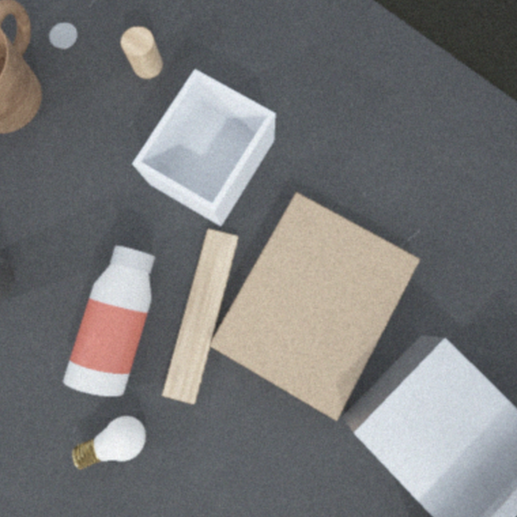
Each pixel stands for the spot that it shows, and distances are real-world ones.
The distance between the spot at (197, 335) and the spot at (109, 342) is 6.6 cm.
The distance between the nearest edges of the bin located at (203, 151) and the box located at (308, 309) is 3.9 cm.
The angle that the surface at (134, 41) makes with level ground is 0°.
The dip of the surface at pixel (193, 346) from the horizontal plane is 0°.
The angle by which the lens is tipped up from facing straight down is 7°.
